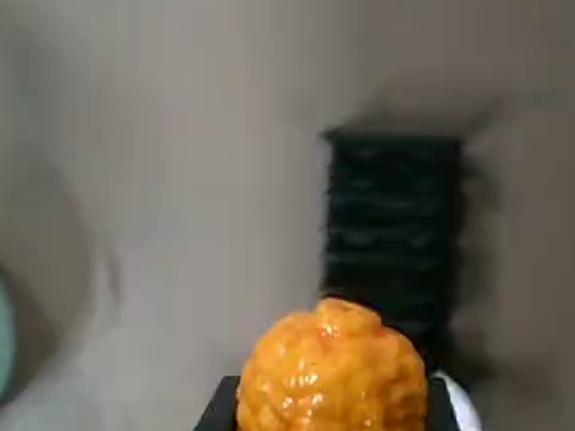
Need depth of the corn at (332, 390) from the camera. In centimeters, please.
Roughly 12.2 cm

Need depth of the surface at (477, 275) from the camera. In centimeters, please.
Roughly 57.5 cm

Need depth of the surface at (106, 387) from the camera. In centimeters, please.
Roughly 67.4 cm

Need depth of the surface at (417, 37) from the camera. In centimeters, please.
Roughly 55.8 cm

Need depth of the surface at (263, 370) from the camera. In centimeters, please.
Roughly 13.2 cm

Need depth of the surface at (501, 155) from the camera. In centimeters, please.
Roughly 55.5 cm

